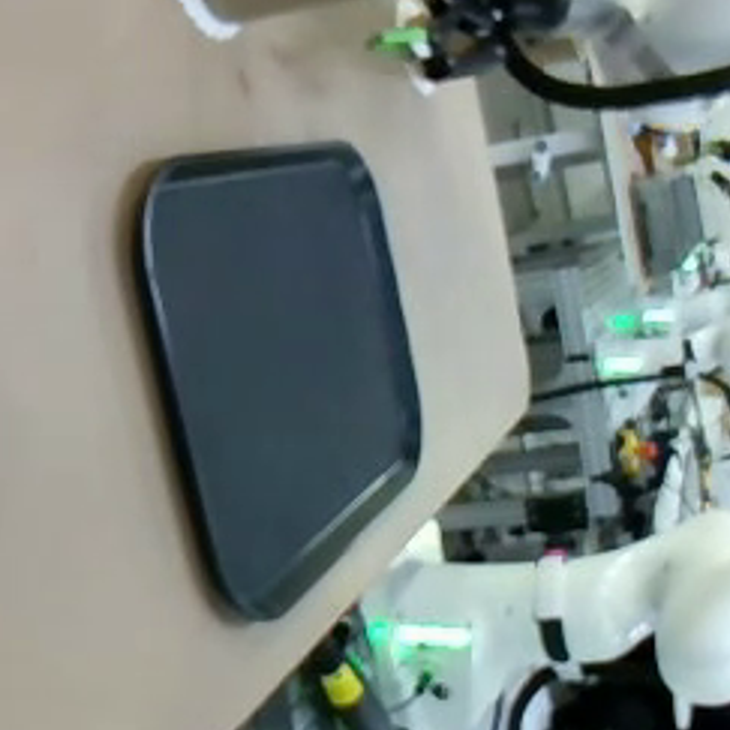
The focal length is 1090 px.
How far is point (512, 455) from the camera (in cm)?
278.2
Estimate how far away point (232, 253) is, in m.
0.634
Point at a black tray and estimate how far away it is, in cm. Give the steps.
Location: (271, 292)
Endpoints: (241, 152), (325, 570)
Size in pixels = sqrt((325 - 241)**2 + (570 - 152)**2) = 426 px
Actual size ~ 26.3 cm
Distance = focal length * actual size / size in pixels = 1090 * 26.3 / 426 = 67.3 cm
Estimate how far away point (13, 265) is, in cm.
46.0
